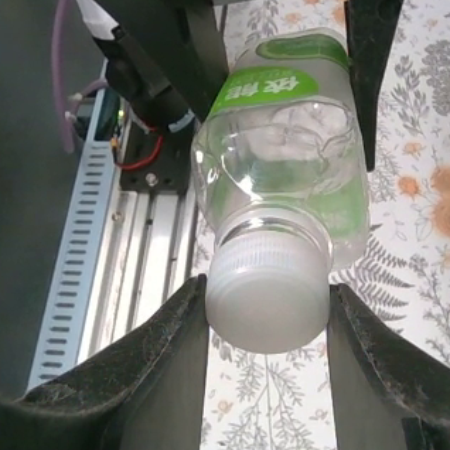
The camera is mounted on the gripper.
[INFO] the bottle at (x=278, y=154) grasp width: 5.6 centimetres.
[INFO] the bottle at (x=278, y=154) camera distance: 16.9 centimetres.
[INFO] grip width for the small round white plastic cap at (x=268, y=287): 3.0 centimetres.
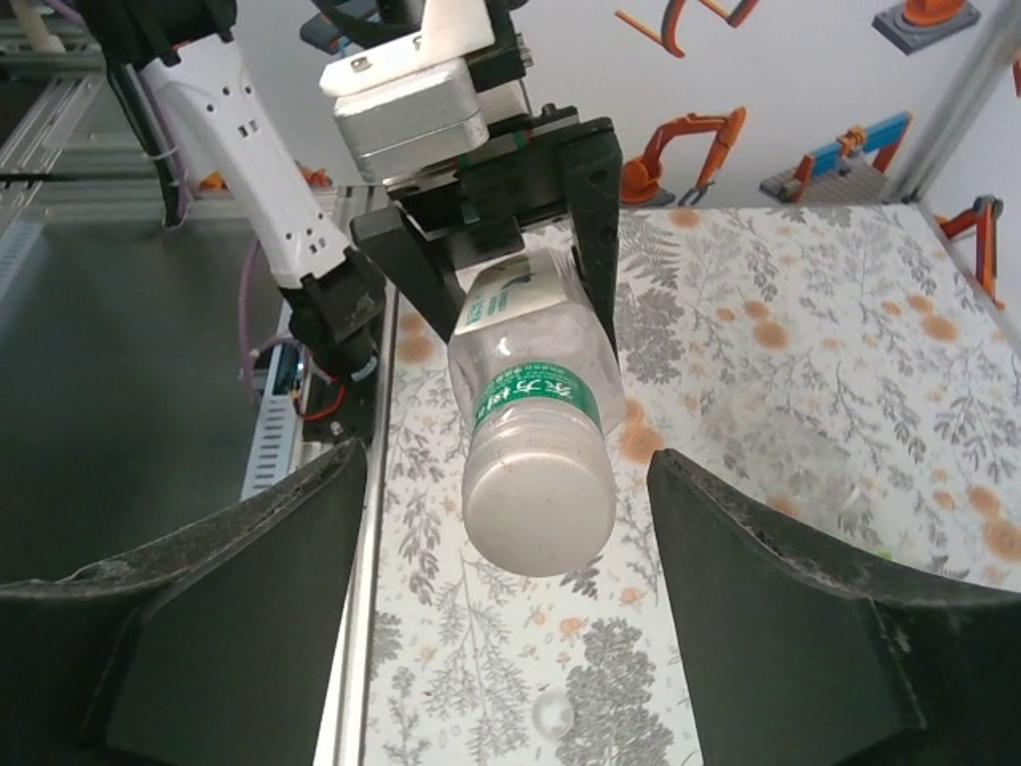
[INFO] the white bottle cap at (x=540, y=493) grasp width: 3.8 centimetres.
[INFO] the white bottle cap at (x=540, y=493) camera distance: 15.5 centimetres.
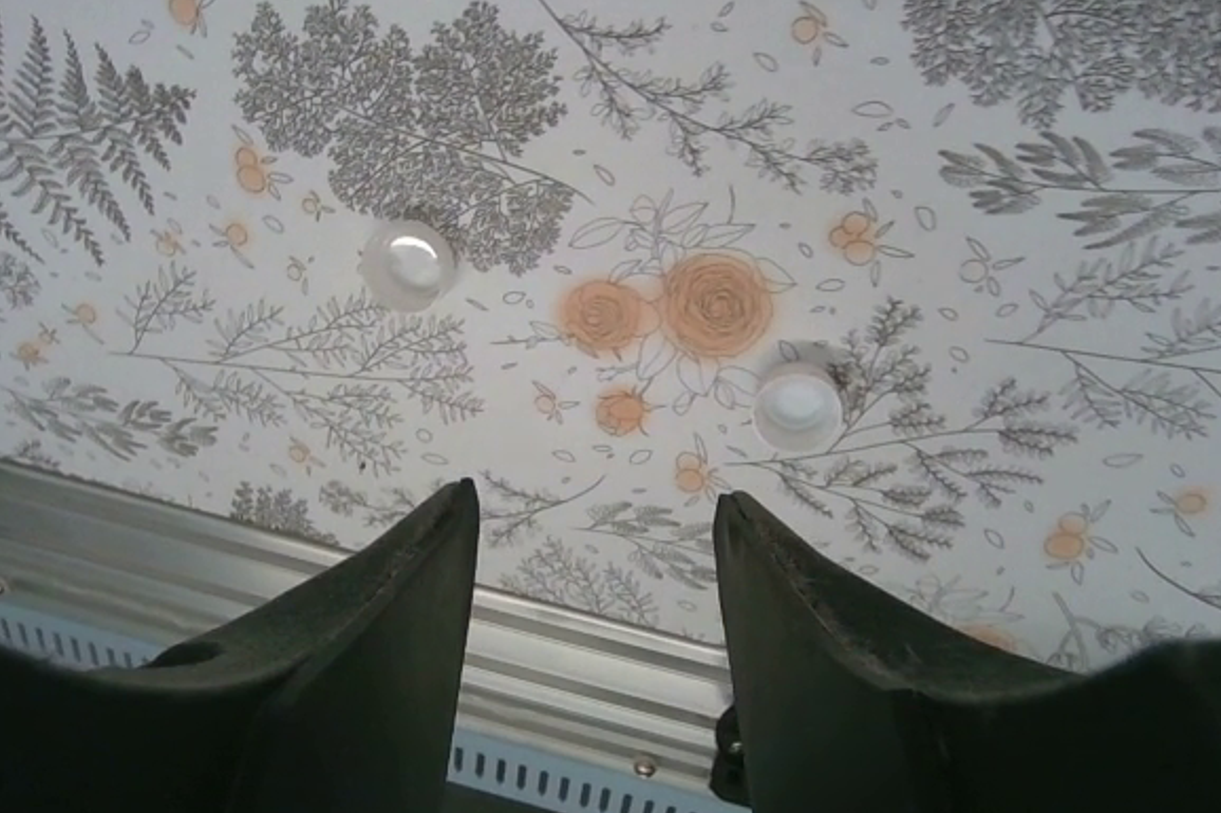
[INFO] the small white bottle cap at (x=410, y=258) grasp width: 3.4 centimetres.
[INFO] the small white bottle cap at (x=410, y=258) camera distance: 30.9 centimetres.
